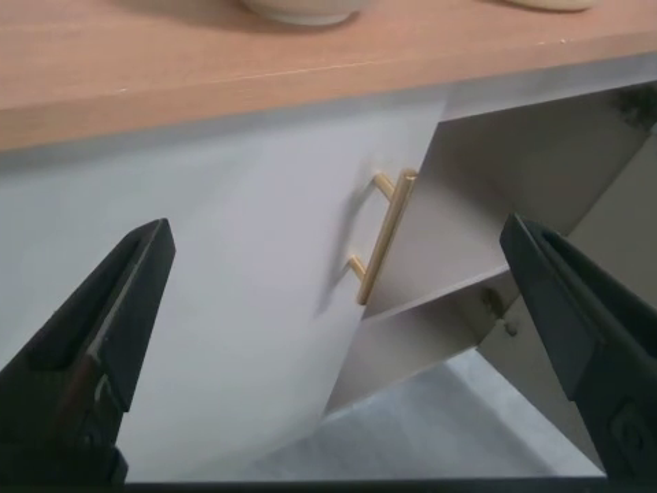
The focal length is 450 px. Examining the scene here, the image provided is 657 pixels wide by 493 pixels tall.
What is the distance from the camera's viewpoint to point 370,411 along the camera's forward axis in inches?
35.19

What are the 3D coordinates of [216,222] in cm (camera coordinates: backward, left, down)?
(-26.7, 6.7, -1.4)

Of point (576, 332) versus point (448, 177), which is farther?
point (448, 177)

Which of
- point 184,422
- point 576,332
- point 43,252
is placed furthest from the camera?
point 184,422

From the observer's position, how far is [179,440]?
509 millimetres

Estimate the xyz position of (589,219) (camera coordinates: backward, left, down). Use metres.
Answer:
(-0.666, -0.378, -0.039)

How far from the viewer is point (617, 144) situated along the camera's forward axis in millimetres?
607

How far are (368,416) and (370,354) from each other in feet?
0.44

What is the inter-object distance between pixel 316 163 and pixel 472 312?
0.73 meters

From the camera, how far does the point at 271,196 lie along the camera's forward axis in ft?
0.90

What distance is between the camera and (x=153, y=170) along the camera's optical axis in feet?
0.71

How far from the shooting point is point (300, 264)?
0.35 m

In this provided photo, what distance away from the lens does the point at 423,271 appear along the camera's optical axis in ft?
2.09

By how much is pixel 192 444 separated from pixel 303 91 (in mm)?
478

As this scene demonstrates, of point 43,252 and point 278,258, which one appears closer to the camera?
point 43,252

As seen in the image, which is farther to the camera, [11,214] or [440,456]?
[440,456]

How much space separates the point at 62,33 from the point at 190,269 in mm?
152

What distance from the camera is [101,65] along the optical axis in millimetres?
174

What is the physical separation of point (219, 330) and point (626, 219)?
568 millimetres

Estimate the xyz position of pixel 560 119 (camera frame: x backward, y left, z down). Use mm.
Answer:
(-663, -335, -183)

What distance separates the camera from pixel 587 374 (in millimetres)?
91

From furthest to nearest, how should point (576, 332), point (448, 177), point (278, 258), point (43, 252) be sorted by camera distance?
point (448, 177) > point (278, 258) > point (43, 252) > point (576, 332)

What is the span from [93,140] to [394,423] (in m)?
0.84
